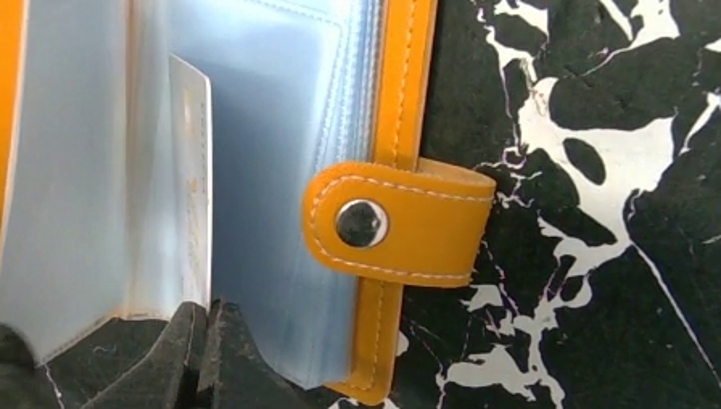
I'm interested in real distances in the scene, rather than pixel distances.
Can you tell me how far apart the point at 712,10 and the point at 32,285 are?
0.487 ft

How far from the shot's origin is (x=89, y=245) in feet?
0.576

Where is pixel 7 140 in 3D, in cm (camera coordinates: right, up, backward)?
(-8.4, 1.5, -15.6)

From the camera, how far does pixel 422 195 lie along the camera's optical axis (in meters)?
0.131

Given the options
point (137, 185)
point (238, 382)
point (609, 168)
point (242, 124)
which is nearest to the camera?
point (238, 382)

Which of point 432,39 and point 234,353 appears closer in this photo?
point 234,353

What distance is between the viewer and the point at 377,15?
142 mm

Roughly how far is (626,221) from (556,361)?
3.2cm

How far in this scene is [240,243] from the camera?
0.547ft

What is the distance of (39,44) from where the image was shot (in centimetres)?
15.0

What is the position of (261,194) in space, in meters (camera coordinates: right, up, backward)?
(-0.023, 0.002, -0.161)

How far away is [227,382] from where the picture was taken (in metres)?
0.092

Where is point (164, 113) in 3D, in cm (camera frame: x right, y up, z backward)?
(-5.0, 2.3, -17.3)

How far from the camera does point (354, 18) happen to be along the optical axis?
0.141m

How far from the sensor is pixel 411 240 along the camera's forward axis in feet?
0.438

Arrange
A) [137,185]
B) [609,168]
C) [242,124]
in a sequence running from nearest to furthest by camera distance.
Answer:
[609,168], [242,124], [137,185]

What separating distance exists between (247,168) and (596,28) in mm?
77

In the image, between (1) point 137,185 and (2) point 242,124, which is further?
(1) point 137,185

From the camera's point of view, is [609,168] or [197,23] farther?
[197,23]

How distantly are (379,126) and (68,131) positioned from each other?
0.249 feet

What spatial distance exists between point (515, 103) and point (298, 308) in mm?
65

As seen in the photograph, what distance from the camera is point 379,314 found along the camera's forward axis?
16.1cm

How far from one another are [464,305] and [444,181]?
1.42 inches
